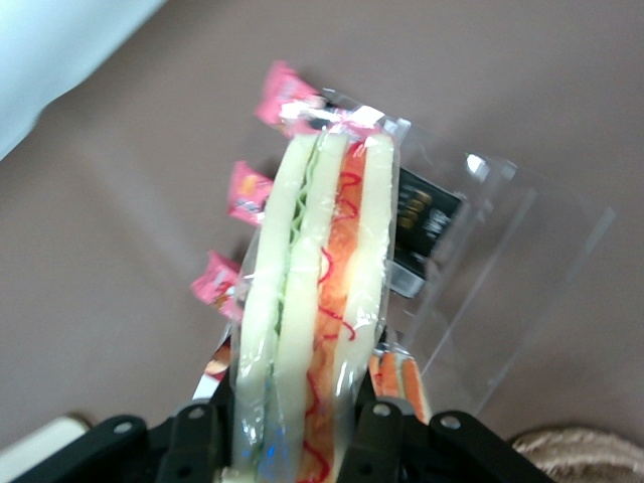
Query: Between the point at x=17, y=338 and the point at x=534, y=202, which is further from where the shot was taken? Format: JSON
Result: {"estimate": "point at x=17, y=338"}
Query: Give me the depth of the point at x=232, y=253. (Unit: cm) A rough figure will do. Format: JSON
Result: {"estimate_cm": 48}
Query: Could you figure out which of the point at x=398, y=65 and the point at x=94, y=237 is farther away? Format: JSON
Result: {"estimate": "point at x=94, y=237"}
